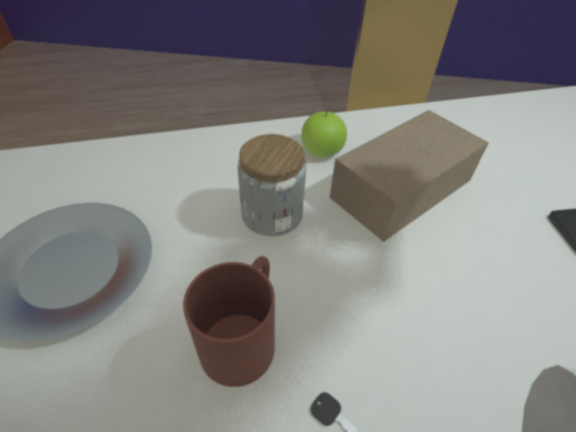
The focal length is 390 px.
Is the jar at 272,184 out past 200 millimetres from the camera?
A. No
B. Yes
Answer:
B
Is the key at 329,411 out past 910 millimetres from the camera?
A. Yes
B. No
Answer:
B
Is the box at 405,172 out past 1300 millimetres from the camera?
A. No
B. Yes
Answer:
A
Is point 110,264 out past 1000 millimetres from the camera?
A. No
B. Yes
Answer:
A
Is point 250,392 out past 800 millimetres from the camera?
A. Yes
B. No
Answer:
B
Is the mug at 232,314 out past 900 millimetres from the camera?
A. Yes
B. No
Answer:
B
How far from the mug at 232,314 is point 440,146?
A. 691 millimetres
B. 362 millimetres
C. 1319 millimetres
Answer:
B
